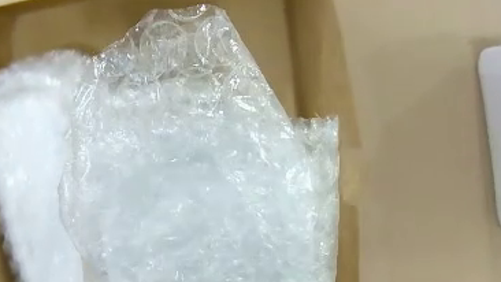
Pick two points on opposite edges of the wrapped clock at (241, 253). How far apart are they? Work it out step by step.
True span ≈ 5.7 cm
Endpoints: (81, 253), (334, 253)
Span in the image = 334 - 81 = 253 px
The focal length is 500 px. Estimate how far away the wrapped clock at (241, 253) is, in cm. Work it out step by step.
Distance = focal length × true span / span in the image = 500 × 5.7 / 253 = 11.3 cm
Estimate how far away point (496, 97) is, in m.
0.300
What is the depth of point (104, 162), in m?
0.100
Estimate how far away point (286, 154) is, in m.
0.103
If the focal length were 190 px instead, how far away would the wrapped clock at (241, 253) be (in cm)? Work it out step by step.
Distance = focal length × true span / span in the image = 190 × 5.7 / 253 = 4.3 cm
